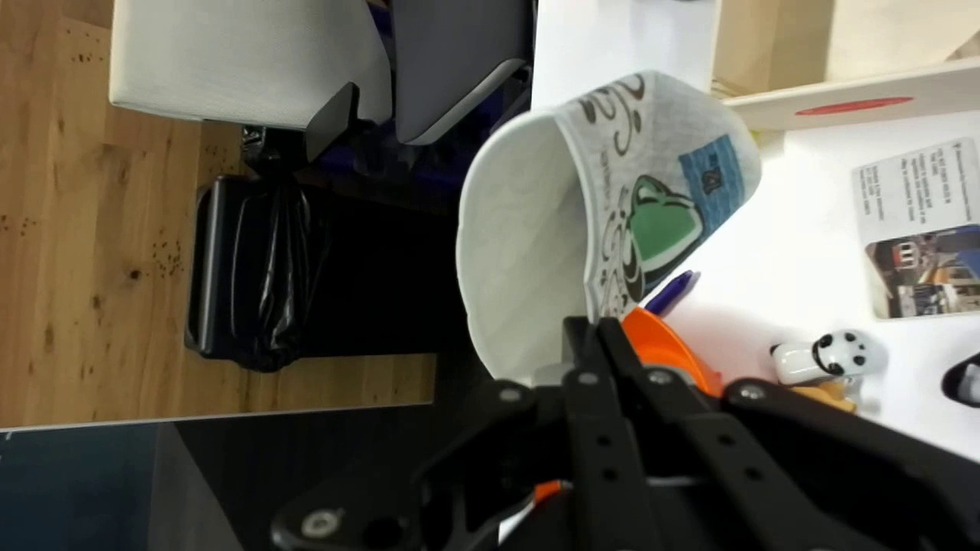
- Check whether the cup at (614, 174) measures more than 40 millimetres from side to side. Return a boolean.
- true
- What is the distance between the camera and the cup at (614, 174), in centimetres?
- 15.6 centimetres
